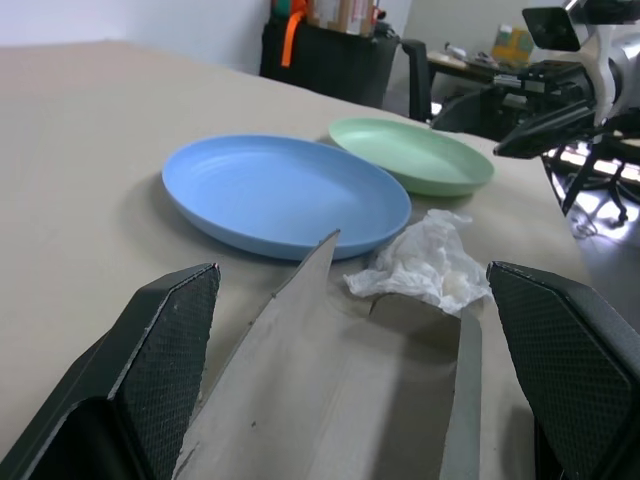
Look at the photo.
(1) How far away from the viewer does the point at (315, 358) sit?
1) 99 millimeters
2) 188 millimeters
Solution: 2) 188 millimeters
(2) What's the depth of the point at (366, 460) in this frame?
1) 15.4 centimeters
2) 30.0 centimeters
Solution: 1) 15.4 centimeters
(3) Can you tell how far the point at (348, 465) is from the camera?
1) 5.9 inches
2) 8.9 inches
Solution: 1) 5.9 inches
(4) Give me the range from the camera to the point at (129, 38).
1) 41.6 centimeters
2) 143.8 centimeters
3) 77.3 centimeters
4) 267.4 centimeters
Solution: 3) 77.3 centimeters
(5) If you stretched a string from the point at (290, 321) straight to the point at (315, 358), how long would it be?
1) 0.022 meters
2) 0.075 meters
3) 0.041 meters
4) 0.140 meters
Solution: 1) 0.022 meters
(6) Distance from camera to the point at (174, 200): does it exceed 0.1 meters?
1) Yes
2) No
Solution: 1) Yes
